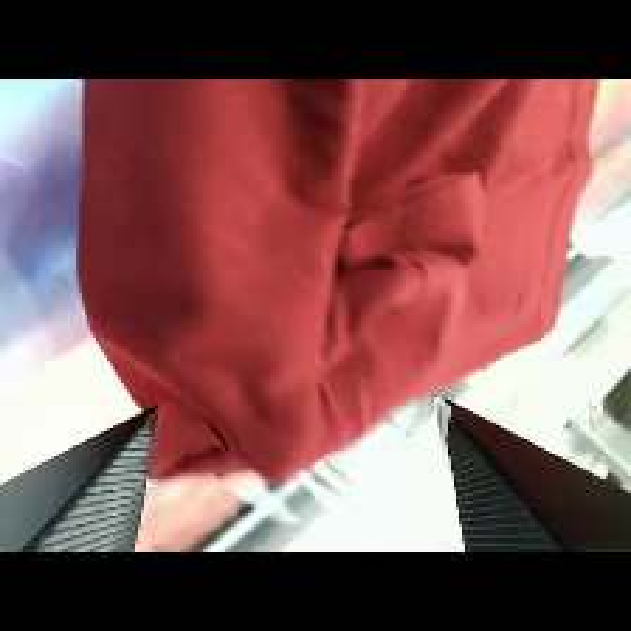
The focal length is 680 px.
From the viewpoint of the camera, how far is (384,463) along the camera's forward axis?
421 mm

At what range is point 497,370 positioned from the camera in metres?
0.465

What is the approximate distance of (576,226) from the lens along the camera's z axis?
462 millimetres

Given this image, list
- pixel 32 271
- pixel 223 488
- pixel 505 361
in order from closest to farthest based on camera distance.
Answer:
pixel 32 271 → pixel 223 488 → pixel 505 361

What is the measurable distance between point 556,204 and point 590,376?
0.656 ft

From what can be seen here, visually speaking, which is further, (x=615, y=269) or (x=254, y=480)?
(x=615, y=269)

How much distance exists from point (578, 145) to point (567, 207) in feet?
0.127

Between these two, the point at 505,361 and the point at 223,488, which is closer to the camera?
the point at 223,488

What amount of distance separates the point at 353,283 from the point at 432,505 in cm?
22.0

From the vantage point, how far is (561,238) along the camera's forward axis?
0.447 metres

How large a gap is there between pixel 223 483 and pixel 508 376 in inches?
9.45

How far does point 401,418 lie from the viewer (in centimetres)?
41.5

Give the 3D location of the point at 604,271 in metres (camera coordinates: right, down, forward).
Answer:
(0.238, -0.042, 0.520)

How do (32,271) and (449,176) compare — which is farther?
(449,176)

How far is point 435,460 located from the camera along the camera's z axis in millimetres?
460

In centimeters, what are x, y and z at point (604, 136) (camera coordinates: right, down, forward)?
(20.0, -12.3, 43.7)

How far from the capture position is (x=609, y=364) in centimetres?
57.9

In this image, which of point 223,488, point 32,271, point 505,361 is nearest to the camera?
point 32,271

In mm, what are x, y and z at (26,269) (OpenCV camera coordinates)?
(-89, -19, 226)

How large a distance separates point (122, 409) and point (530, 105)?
0.272 meters

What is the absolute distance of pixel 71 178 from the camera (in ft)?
0.733

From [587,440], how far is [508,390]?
10.2 centimetres

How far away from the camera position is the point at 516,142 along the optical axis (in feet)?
1.233
